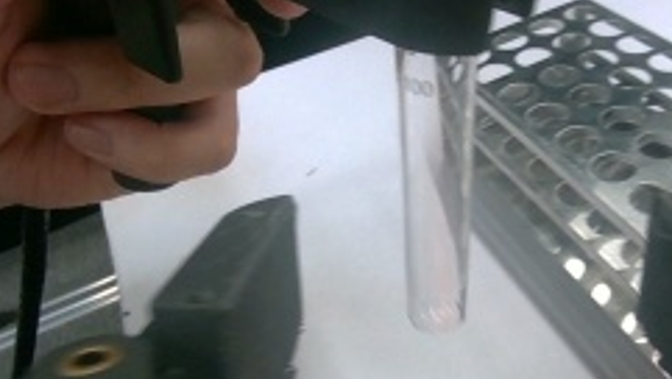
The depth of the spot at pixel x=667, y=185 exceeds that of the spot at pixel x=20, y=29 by 6 centimetres.
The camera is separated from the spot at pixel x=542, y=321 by 27 centimetres.
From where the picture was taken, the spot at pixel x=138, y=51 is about 14 centimetres away.
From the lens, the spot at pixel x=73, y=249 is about 143 centimetres away.
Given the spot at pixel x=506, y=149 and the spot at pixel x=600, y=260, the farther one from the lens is the spot at pixel x=506, y=149.
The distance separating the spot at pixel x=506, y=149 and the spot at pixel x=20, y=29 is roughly 21 centimetres.
